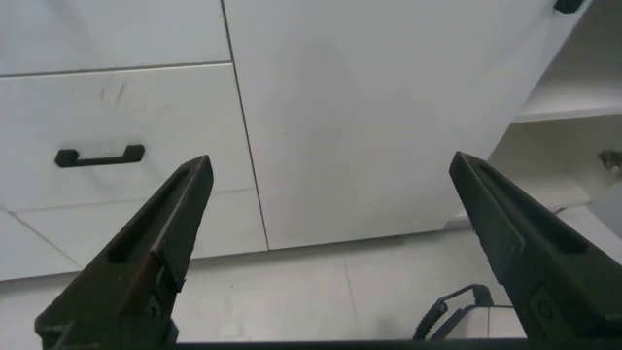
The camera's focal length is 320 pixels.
**Compare the point at (374, 294) with the drawer at (117, 126): which one is closer to the camera?**
the drawer at (117, 126)

**How far is the point at (600, 75) from me, looking through this camera? Say it as you would aloud.**
twenty-three inches

**What's the straight distance from the point at (363, 193) over to the drawer at (117, 126)? Say it as you would aloud.**
fifteen inches

**How much is the distance from the point at (600, 75) to the point at (374, 294)? Say it as you would aloud.**
twenty-five inches

**Tell me the distance from the viewpoint to the point at (363, 193). Say it as you would aloud.**
twenty-two inches

**Is the distance from the camera to the point at (290, 318) greater than the distance to the point at (3, 121)?**
yep

**The point at (259, 279) is less than 17 inches from camera, true?**
nope

